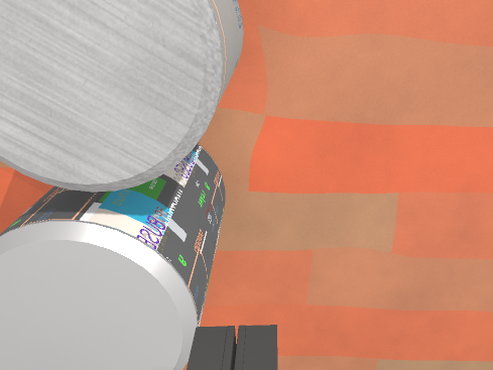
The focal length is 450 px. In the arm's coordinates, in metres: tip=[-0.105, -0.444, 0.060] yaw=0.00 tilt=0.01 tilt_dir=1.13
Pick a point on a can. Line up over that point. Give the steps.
Can: at (99, 287)
Going straight down, the gripper lands at: (254, 156)
Gap right in the picture ≈ -0.043 m
Gap up in the picture ≈ -0.003 m
Picture right, in the arm's axes = (cos(yaw), sin(yaw)) = (cos(0.00), sin(0.00)) = (1.000, 0.000)
Picture up, in the arm's axes = (-sin(yaw), cos(yaw)) = (0.000, 1.000)
Move = gap right · picture right + gap up · picture up = -0.043 · (1.000, 0.000) + (-0.003) · (0.000, 1.000) = (-0.043, -0.003) m
Goal = tip + move = (-0.105, -0.444) + (-0.043, -0.003) = (-0.148, -0.447) m
Distance to move = √((-0.043)² + (-0.003)²) = 0.043 m
Lined up already (within 0.02 m)? 0.043 ≥ 0.02, so no
